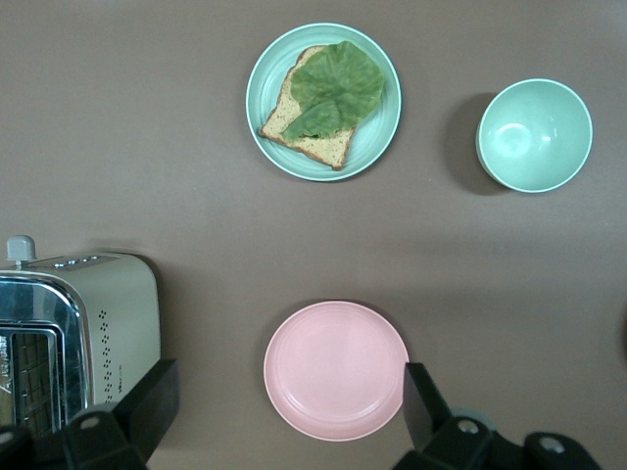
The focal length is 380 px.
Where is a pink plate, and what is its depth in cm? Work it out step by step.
Position in the image: (336, 368)
Endpoints: (324, 439), (345, 302)
Apparent size = sqrt((345 - 324)^2 + (439 - 302)^2) = 139 px
True size: about 19.7 cm
Depth = focal length * true size / apparent size = 380 * 19.7 / 139 = 53.9 cm
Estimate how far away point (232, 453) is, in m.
0.559
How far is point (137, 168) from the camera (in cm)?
52.3
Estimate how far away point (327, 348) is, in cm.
53.7
